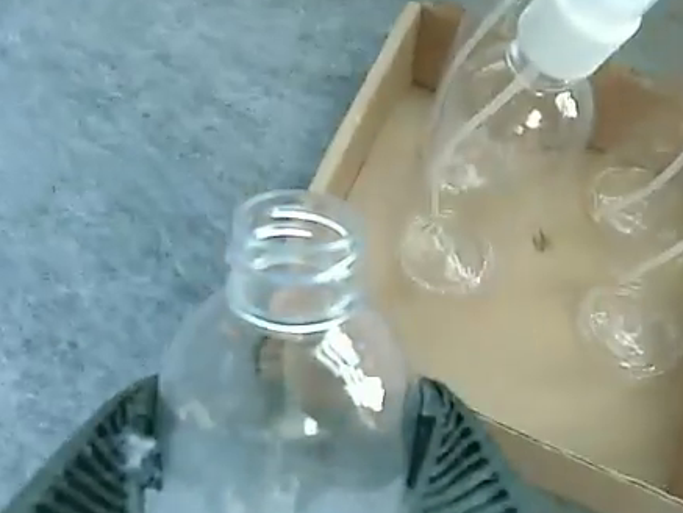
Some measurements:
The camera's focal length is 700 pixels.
Does the camera see the spot at (339, 107) from a shorter distance than the spot at (249, 427)? no
Work out how far the spot at (389, 255) is from the camera's viewpoint. In centimetres, please. Round it. 27
how far is it the spot at (249, 427) to the spot at (100, 30)
In centimetres, please. Round it. 26
How far back from the lens is the spot at (499, 39)? In centimetres, please. Round it. 23
I'm trying to tell which is farther from the camera, the spot at (10, 416) or the spot at (16, 32). spot at (16, 32)
Could you estimate how far the spot at (100, 30) is from the camera? In centimetres, please. Round it. 31
In the actual world, the spot at (389, 255) is how far from the spot at (339, 107)? In centimetres, please. Round it. 8
